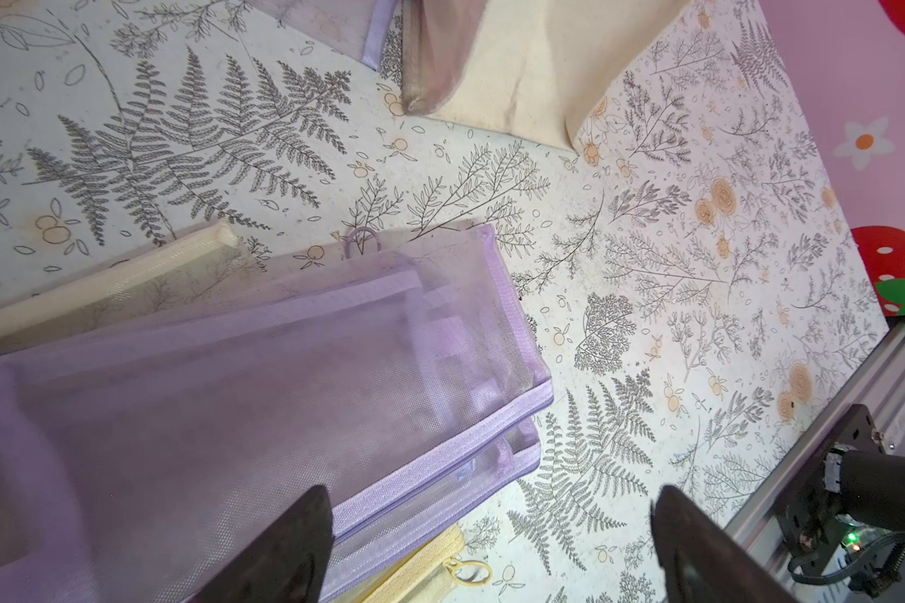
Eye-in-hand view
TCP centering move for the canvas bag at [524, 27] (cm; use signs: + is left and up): [-1.5, 12.0]
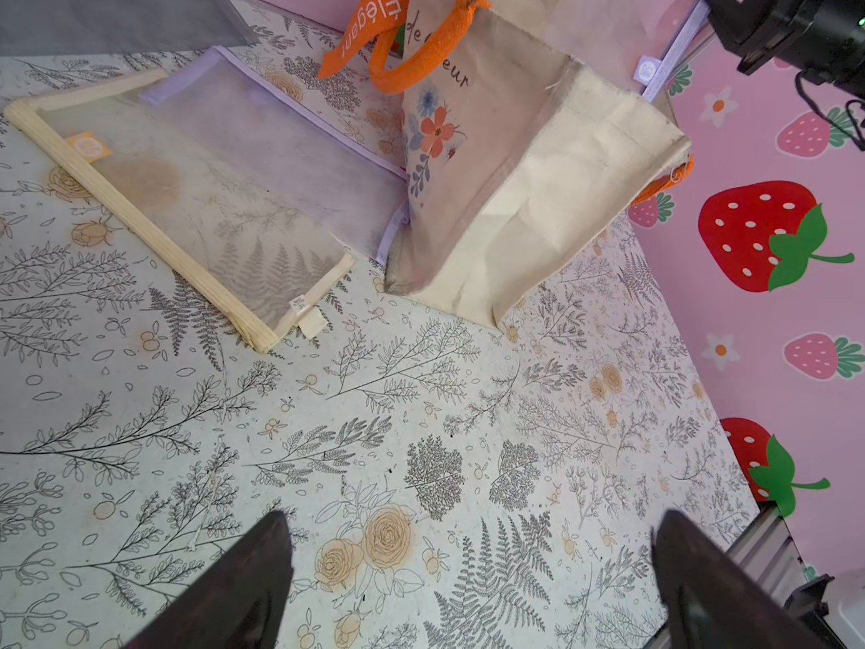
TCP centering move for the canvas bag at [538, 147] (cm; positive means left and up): [-4.3, 3.5]
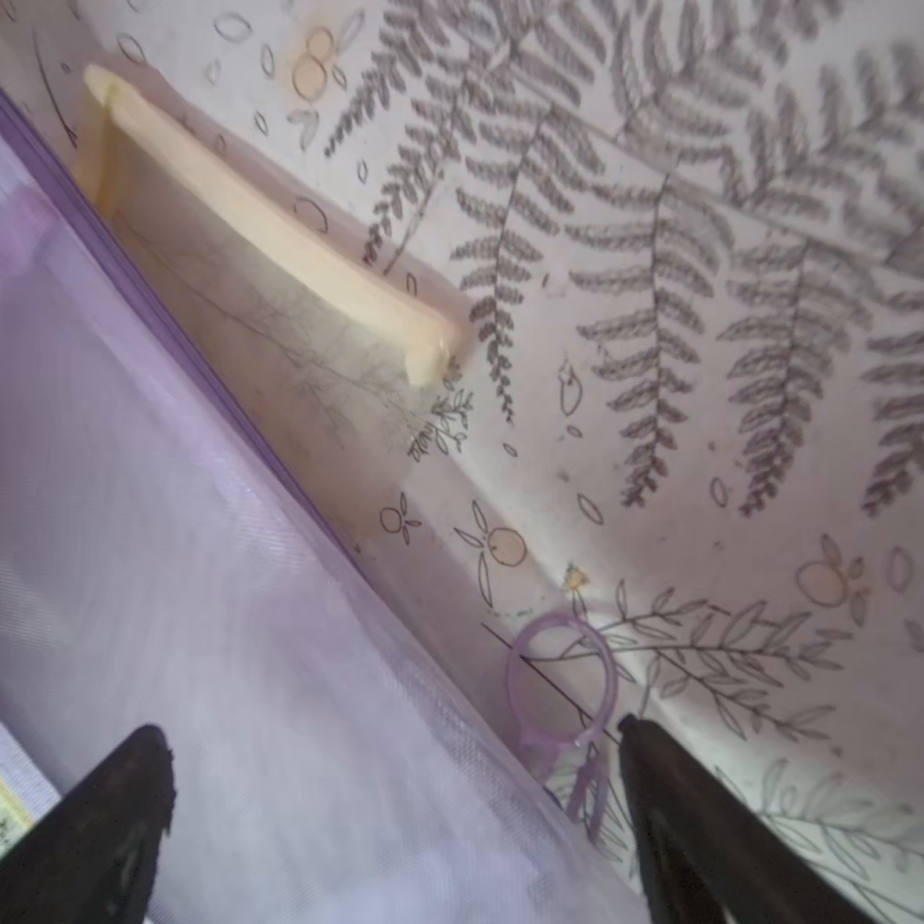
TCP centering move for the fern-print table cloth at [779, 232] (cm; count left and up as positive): [-6.5, 8.0]
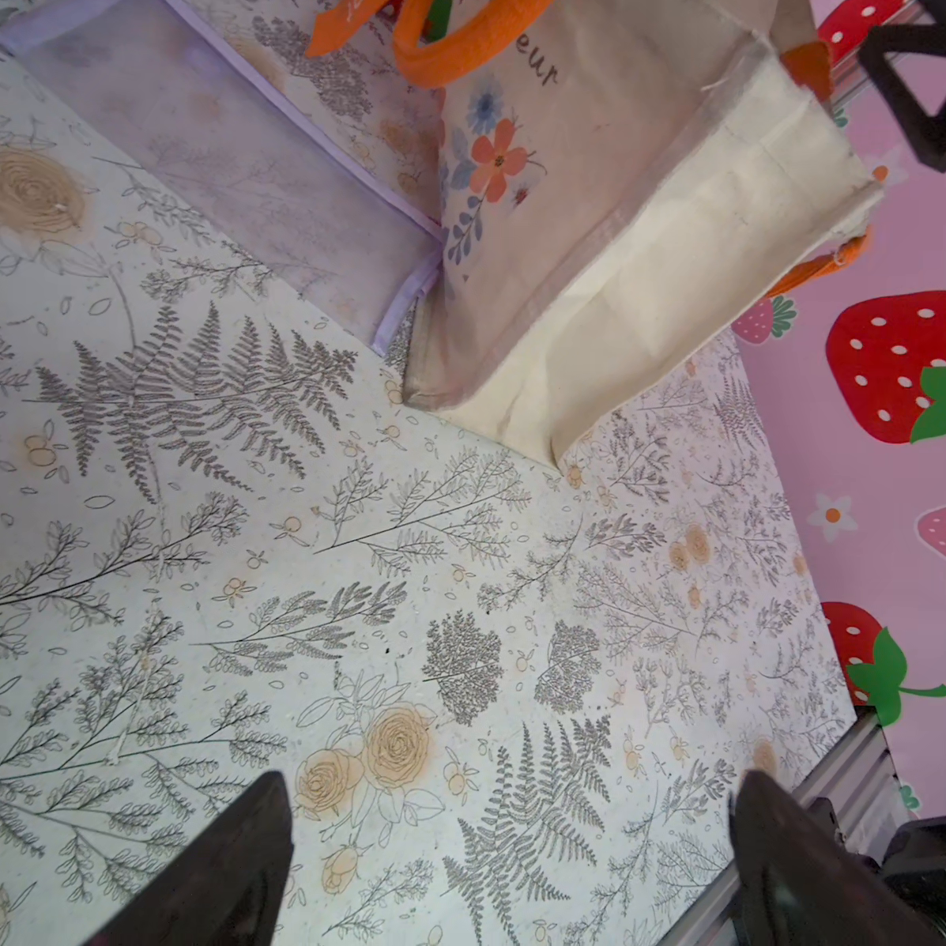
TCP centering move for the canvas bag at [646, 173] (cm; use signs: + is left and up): [-5.8, 9.9]
